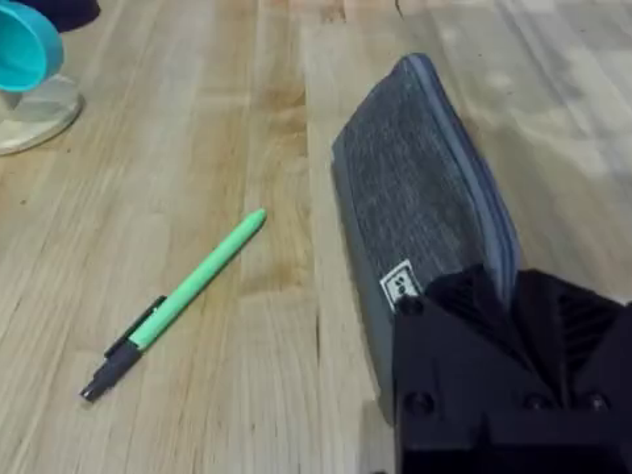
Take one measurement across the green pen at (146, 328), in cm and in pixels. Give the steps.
Physical span ≈ 14.3 cm
Edges: (83, 396), (260, 209)
Span in the image = sqrt((260 - 83)^2 + (396 - 209)^2) = 257 px
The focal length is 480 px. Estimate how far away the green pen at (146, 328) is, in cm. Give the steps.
Depth = focal length * physical span / span in the image = 480 * 14.3 / 257 = 26.7 cm
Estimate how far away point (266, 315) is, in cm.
27.8
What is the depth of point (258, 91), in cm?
41.5
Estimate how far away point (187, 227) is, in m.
0.317
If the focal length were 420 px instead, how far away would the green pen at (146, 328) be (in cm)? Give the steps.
Depth = focal length * physical span / span in the image = 420 * 14.3 / 257 = 23.4 cm
